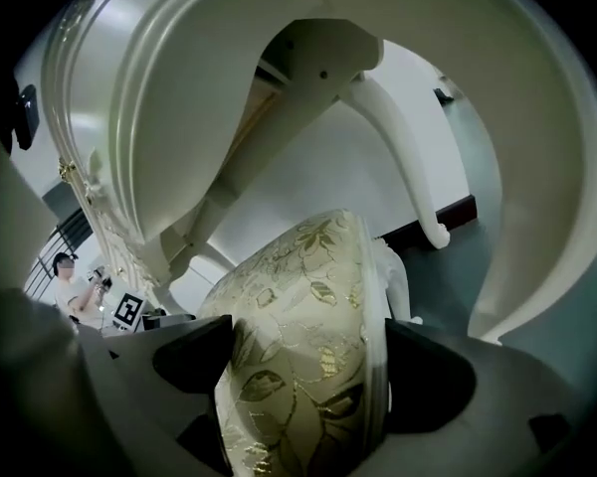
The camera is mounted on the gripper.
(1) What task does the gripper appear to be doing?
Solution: Gripping or moving a cushioned seat
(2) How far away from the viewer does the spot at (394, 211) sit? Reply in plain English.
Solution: It's 45.0 cm away.
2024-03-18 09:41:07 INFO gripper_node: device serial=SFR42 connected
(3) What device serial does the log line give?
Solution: The log line gives the device serial as SFR42.
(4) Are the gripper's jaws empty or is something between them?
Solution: Something is between the gripper's jaws.
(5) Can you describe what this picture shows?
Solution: A wide-angle view shows a gripper with dark fingertips around a cream, leaf-patterned padded piece, beneath ornate white furniture with curved legs, with a person in the background at the left.
